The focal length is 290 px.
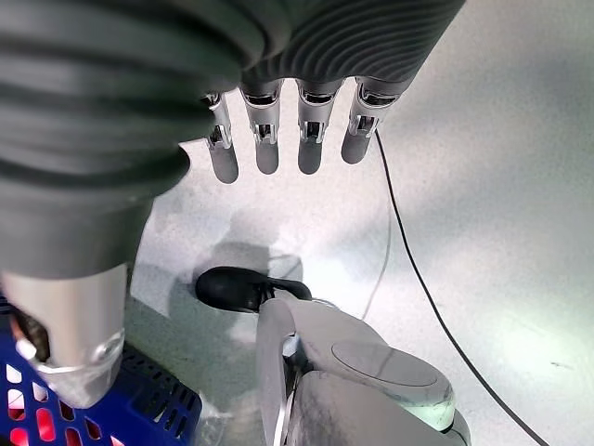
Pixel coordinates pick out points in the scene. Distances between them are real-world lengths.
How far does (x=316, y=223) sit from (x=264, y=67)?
47.1cm

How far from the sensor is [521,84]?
547mm

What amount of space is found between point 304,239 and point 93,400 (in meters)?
0.47

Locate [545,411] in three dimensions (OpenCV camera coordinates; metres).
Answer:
(0.507, 0.336, 0.560)

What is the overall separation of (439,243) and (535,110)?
30.9cm

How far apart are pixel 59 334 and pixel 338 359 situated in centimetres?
14.7

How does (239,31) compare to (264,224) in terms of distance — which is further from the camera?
(264,224)

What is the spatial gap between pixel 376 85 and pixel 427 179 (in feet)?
1.67

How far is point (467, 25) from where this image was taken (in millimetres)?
537

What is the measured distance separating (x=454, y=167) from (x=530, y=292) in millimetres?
274

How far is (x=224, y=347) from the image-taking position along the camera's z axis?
1.676 ft

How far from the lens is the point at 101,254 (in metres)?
0.05

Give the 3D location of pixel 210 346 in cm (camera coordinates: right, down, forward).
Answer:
(-12.4, 18.9, 50.9)

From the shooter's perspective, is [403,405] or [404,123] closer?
[403,405]

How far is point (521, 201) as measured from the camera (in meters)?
0.55

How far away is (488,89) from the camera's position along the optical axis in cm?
54.4

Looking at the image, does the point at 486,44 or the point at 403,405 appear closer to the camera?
the point at 403,405

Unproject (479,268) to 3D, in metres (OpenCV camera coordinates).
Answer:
(0.365, 0.058, 0.547)

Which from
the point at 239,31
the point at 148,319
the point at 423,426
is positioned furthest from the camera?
the point at 148,319

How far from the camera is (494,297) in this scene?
0.55 m

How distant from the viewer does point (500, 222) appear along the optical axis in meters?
0.55

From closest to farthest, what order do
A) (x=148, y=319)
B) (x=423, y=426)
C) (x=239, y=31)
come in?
(x=239, y=31) < (x=423, y=426) < (x=148, y=319)

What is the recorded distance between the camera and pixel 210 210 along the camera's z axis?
528 millimetres
